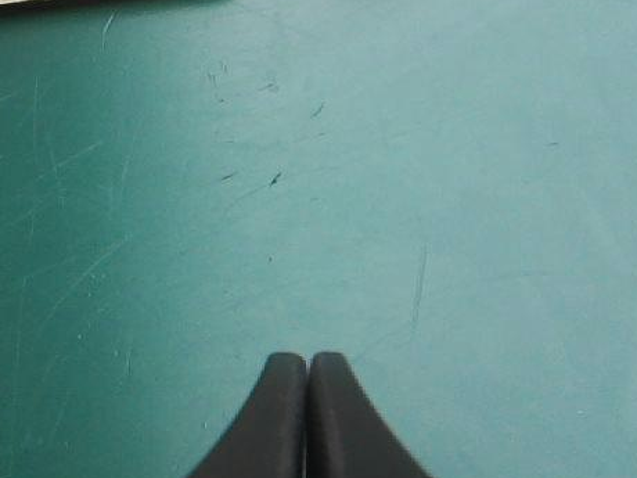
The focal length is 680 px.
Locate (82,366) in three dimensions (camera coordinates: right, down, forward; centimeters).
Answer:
(-7.9, 4.3, 22.9)

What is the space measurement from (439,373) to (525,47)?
0.130m

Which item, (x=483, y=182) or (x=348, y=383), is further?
(x=483, y=182)

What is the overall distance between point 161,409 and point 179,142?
99 mm

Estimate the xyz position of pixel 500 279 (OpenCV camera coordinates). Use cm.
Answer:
(6.1, 1.3, 23.2)

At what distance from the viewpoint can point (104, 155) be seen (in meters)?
0.258

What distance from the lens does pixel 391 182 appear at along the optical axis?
0.247 m

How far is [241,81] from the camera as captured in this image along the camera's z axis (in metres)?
0.267

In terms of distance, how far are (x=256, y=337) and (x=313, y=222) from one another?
45 millimetres

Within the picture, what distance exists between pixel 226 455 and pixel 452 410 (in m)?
0.145

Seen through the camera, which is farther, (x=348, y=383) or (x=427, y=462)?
(x=427, y=462)

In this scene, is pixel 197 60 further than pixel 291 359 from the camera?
Yes

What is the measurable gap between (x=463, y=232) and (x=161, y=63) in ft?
0.447

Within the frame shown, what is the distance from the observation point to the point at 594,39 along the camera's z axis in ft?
0.865

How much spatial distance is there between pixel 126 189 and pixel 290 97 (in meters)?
0.071

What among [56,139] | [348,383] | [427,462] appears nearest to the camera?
[348,383]

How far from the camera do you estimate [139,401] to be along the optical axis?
0.735ft

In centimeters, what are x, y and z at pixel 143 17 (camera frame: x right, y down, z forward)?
(-7.3, -9.2, 28.1)

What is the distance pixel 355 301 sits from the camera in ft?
0.761

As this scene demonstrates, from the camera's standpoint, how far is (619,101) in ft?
0.831

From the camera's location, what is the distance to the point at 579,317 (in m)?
0.226

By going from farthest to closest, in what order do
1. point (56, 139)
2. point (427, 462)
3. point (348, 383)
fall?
point (56, 139)
point (427, 462)
point (348, 383)

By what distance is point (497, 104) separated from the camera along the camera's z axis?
256 mm
